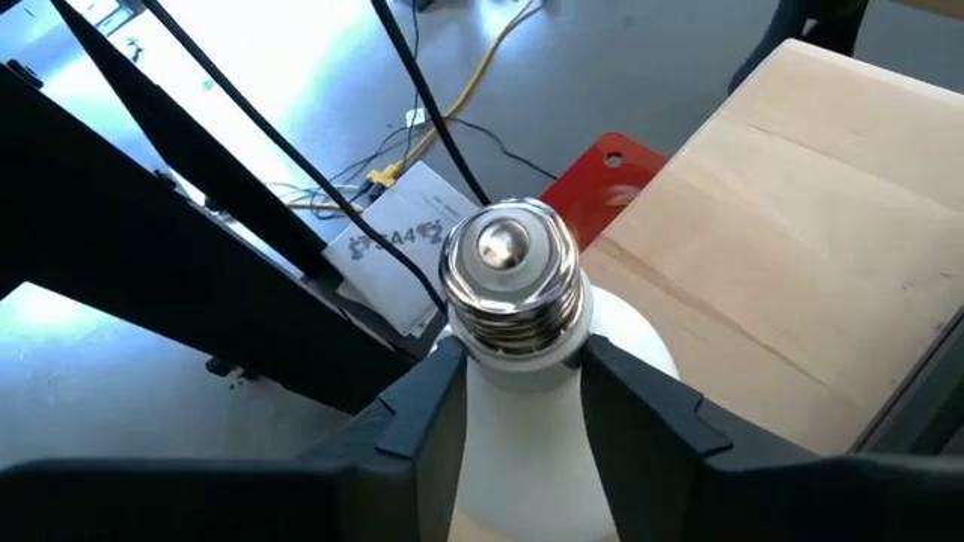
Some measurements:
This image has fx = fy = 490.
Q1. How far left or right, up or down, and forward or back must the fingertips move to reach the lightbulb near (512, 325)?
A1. left: 0.5 centimeters; up: 1.5 centimeters; back: 1.2 centimeters

